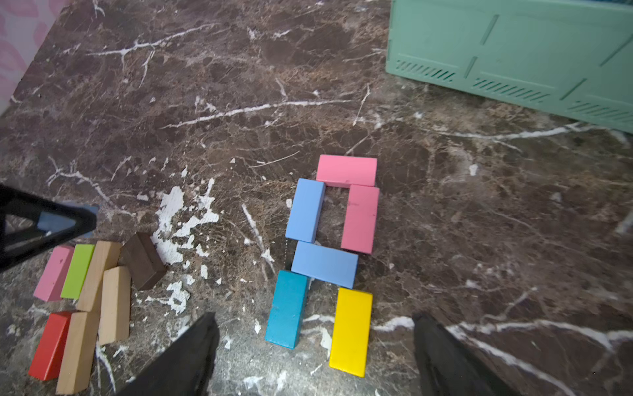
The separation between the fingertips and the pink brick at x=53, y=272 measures thirty-eight centimetres.
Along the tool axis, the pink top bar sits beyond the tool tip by sixteen centimetres.
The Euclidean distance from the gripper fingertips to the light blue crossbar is twelve centimetres.
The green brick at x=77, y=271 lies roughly thirty-four centimetres from the fingertips.
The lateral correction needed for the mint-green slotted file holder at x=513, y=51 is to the right.
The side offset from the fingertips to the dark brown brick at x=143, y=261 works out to twenty centimetres left.
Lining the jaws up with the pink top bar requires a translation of three centimetres right and one centimetre up.
